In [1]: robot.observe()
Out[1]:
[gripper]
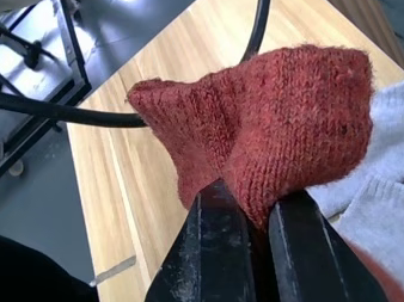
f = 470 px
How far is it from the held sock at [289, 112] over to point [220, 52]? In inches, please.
14.3in

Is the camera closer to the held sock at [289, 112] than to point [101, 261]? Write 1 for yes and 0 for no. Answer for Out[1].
1

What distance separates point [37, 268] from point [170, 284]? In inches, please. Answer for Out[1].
34.1in

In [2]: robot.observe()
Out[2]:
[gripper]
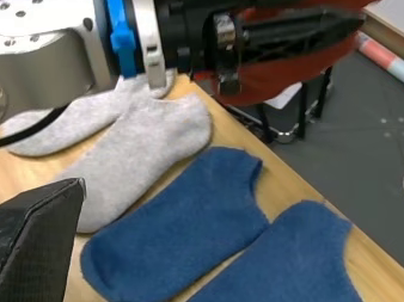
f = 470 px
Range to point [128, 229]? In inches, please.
15.0in

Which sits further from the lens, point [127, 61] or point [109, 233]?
point [109, 233]

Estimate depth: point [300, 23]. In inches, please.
9.6in

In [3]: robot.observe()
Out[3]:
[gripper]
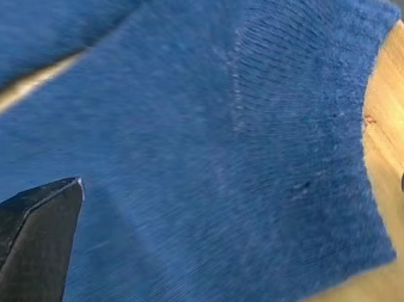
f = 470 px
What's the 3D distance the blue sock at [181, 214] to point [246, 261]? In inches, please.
0.7in

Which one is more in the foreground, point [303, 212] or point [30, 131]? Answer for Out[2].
point [30, 131]

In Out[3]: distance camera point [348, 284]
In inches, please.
4.5in

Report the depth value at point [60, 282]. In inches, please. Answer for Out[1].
35.4in

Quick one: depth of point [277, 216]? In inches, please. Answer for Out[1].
3.0in

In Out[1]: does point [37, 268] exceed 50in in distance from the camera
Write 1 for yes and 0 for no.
0

